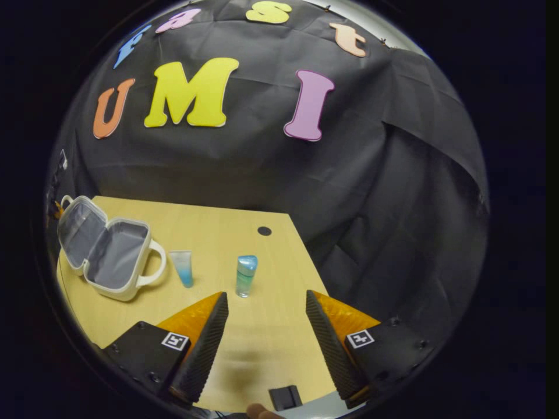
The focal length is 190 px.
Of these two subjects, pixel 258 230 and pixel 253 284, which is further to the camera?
pixel 258 230

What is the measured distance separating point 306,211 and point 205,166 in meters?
0.498

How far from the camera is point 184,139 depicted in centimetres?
60.1

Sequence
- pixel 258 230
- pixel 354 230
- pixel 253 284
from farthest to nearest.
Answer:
pixel 354 230 → pixel 258 230 → pixel 253 284

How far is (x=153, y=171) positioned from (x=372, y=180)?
0.984 meters

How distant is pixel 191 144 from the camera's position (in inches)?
24.31

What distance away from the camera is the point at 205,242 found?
555 millimetres

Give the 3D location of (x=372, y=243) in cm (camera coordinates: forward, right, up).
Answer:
(86.2, 47.0, -18.0)

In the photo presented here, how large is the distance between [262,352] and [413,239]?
75.4 cm

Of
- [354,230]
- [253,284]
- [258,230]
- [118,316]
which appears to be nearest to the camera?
[118,316]

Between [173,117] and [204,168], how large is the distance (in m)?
0.263

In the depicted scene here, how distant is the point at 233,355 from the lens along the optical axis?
0.839ft

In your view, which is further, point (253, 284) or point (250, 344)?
point (253, 284)

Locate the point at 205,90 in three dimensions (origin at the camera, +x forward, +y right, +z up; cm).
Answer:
(51.7, -24.4, 48.9)

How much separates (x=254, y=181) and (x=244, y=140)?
194mm

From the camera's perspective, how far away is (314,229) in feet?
3.160

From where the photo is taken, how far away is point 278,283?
480mm

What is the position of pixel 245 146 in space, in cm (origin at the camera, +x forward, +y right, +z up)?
(66.8, -12.1, 26.8)

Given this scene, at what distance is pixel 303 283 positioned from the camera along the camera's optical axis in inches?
19.77

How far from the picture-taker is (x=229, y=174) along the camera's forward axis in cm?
71.5

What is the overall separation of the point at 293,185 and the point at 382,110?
24.14 inches

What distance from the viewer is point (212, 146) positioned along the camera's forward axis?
641 mm

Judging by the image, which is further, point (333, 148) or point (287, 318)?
point (333, 148)
